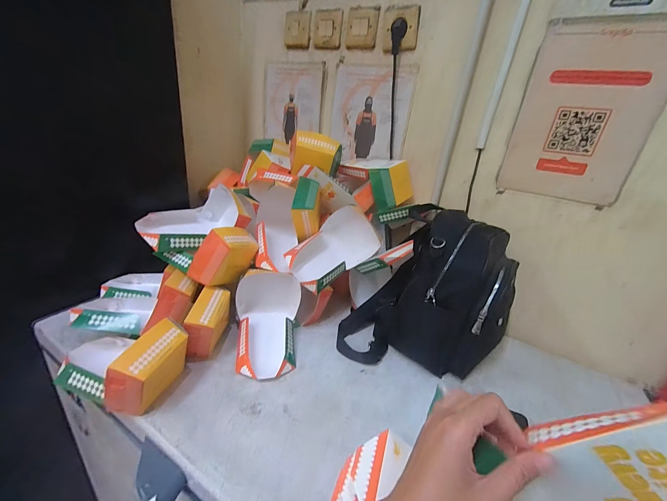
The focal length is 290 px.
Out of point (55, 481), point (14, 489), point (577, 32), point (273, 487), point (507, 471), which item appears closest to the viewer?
point (507, 471)

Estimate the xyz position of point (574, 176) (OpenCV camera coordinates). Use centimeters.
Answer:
(47.7, -14.7, 57.6)

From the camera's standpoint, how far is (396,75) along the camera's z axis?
2.214 feet

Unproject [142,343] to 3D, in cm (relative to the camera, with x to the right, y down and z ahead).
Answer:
(-27.1, 13.2, 41.3)

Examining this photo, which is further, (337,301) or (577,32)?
(337,301)

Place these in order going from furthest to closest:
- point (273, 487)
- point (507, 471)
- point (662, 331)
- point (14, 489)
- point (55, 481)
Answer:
1. point (55, 481)
2. point (14, 489)
3. point (662, 331)
4. point (273, 487)
5. point (507, 471)

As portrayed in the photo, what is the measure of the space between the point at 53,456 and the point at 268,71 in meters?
1.172

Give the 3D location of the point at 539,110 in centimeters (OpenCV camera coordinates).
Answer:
(40.3, -27.2, 56.9)

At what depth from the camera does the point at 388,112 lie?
27.99 inches

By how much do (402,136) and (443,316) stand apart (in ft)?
1.454

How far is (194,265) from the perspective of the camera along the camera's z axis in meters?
0.522

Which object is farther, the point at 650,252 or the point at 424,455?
the point at 650,252

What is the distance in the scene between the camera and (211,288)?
0.542 metres

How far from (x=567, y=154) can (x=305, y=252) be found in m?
0.558

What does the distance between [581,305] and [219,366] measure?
761 mm

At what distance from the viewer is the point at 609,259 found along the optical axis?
0.594 meters

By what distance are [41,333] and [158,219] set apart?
11.57 inches

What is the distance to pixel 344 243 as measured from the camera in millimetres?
677

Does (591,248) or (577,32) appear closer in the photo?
(577,32)

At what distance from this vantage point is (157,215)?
1.942ft

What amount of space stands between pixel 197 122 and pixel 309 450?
82.0 cm

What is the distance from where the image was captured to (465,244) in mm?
503

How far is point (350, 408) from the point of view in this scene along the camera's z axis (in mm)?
485
